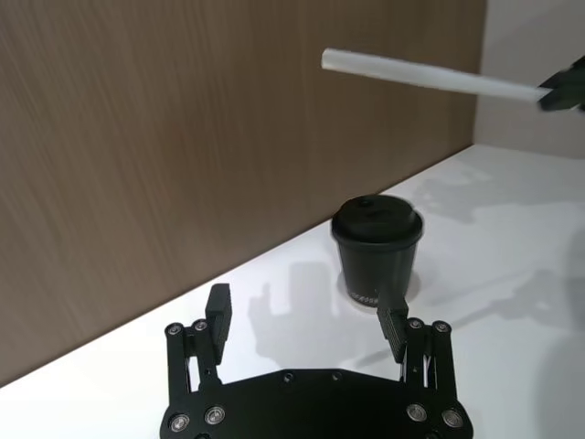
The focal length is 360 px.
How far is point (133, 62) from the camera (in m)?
0.329
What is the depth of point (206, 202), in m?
0.424
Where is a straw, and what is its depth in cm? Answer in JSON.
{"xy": [430, 79], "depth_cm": 17.1}
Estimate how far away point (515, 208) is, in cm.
52.6
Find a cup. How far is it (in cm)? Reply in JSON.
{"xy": [377, 252], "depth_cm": 31.4}
